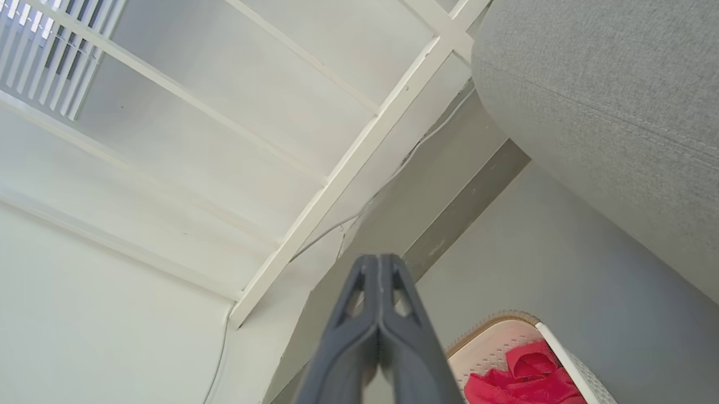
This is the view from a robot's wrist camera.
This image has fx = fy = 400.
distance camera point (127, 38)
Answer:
943 millimeters.
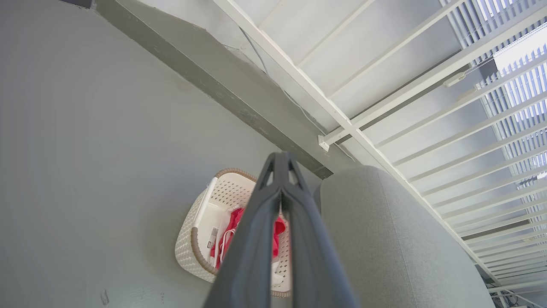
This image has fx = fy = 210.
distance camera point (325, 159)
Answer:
1017 millimeters.
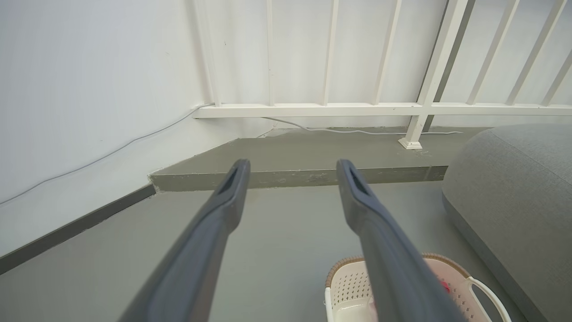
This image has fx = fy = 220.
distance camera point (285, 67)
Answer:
936 millimeters.
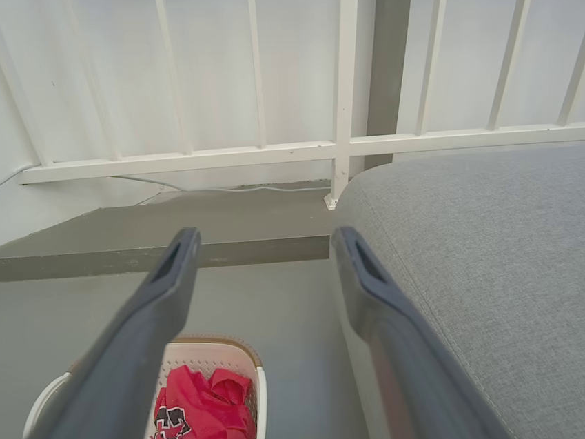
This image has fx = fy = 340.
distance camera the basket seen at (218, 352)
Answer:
501 millimeters.
